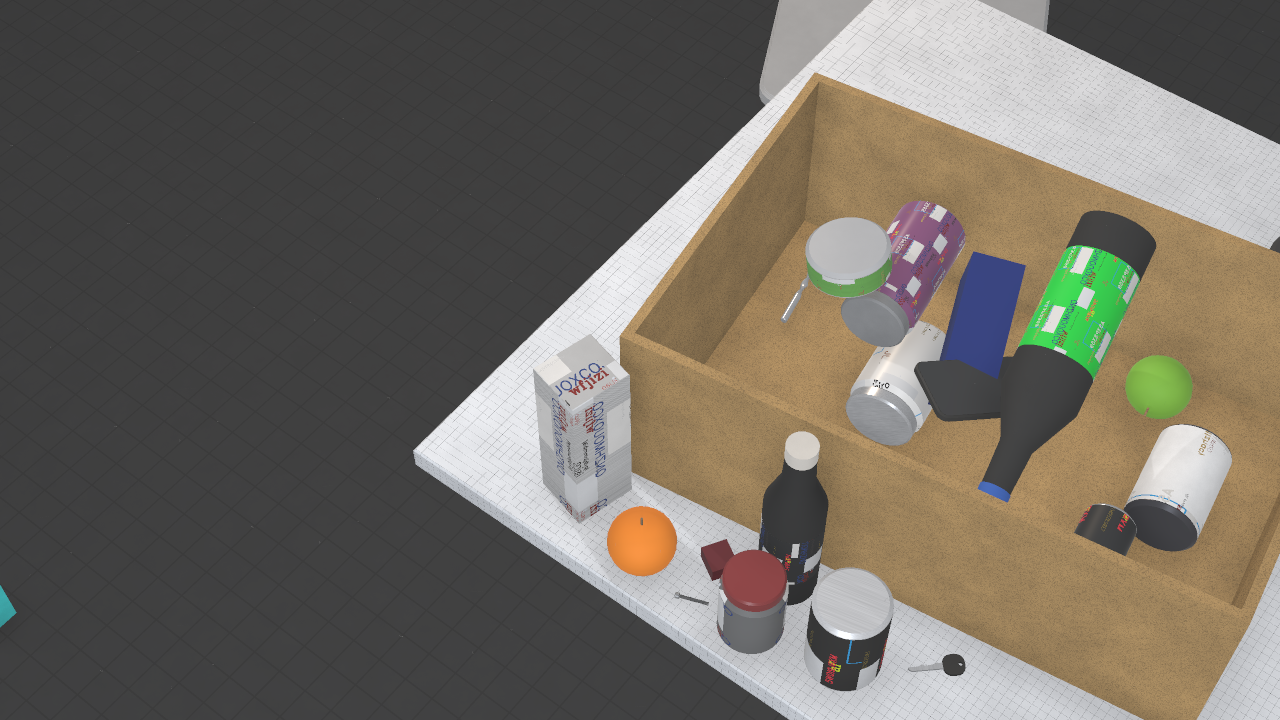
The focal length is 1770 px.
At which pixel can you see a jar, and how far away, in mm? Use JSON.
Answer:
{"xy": [911, 275], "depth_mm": 1780}

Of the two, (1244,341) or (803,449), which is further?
(1244,341)

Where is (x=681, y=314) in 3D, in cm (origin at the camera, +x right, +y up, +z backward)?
(4.1, 4.5, -174.4)

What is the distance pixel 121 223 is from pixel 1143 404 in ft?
6.845

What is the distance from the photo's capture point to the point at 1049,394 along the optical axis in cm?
161.7

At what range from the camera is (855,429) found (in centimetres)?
183.7

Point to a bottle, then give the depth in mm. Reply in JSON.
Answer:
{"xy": [796, 516], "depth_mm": 1598}

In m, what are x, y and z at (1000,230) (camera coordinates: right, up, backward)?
(0.377, 0.135, -1.856)

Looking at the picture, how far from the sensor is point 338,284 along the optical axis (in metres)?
3.174

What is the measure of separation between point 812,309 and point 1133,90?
1.733 feet

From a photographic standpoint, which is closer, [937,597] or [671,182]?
[937,597]

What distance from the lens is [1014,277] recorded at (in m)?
1.738

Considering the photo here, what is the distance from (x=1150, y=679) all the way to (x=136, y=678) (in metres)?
1.672

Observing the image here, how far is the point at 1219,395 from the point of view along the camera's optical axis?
6.105ft

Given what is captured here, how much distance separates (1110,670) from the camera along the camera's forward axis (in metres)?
1.613

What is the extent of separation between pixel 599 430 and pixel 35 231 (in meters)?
1.932

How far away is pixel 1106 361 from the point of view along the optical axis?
74.34 inches

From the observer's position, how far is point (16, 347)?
309.2cm
